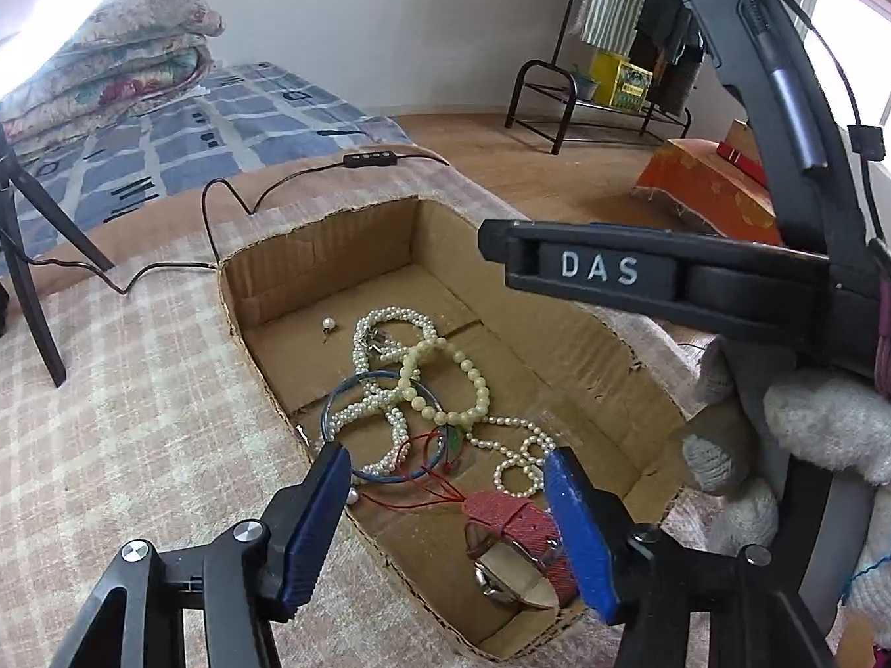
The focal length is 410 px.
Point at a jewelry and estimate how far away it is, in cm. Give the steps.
Position in the image: (466, 420)
Endpoints: (407, 351), (479, 419)
Apparent span = √((479 - 407)² + (419 - 351)²) = 99 px
Real span ≈ 6.0 cm
Depth = focal length · real span / apparent span = 410 · 6.0 / 99 = 24.8 cm
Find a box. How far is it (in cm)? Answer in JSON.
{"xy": [623, 81], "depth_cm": 154.5}
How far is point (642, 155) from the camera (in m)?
1.95
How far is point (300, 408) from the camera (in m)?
0.22
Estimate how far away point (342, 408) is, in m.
0.23
